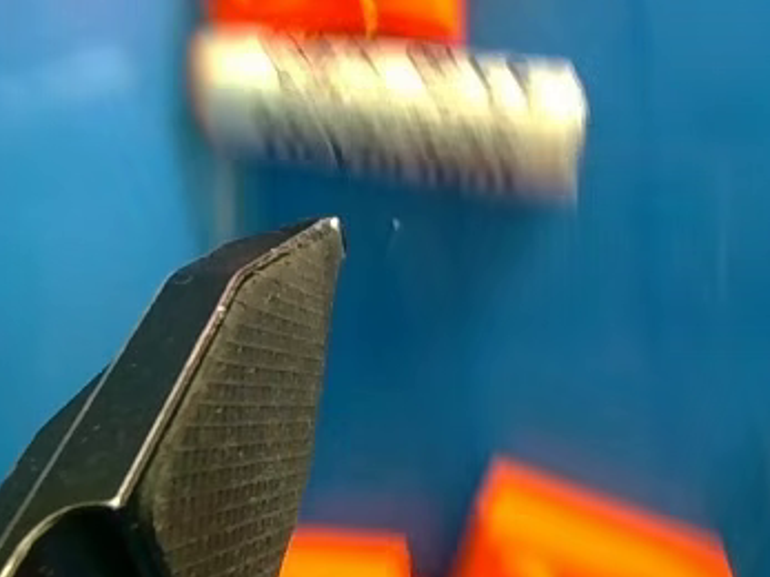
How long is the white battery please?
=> 50 mm
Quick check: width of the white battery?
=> 17 mm
